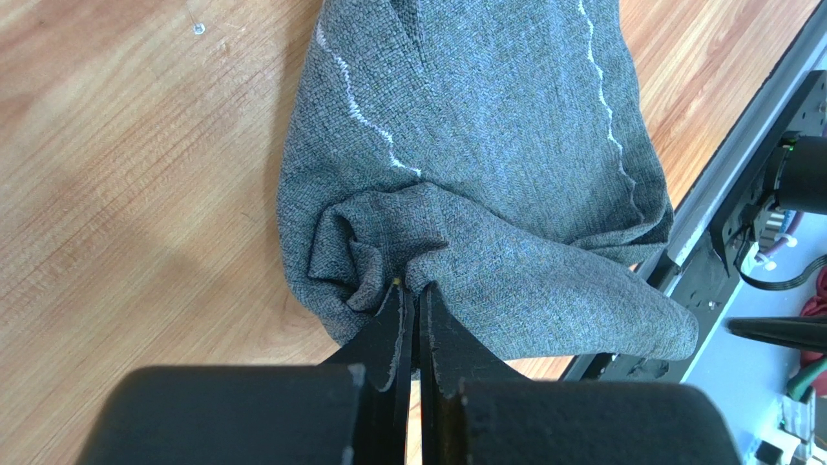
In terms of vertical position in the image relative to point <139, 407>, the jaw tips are further up.
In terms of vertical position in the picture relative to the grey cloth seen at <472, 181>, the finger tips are further down.
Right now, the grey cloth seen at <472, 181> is 51mm from the gripper tips.
